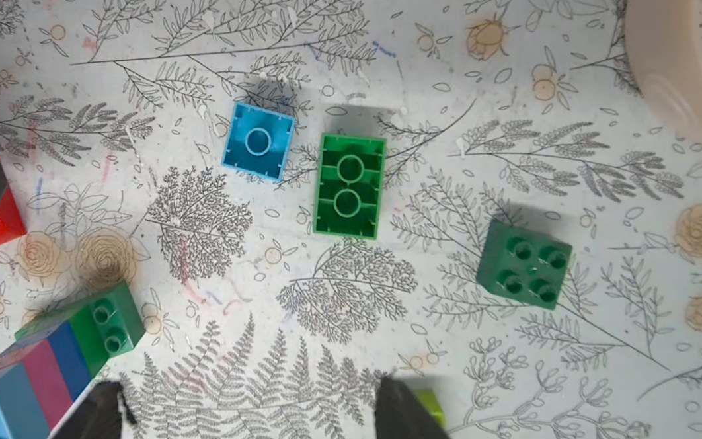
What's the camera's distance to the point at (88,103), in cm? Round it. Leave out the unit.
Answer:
22
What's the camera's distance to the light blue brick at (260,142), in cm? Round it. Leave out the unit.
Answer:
22
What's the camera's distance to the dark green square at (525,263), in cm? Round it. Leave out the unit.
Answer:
25
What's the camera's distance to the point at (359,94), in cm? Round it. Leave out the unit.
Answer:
24
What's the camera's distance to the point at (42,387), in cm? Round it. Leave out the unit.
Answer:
18
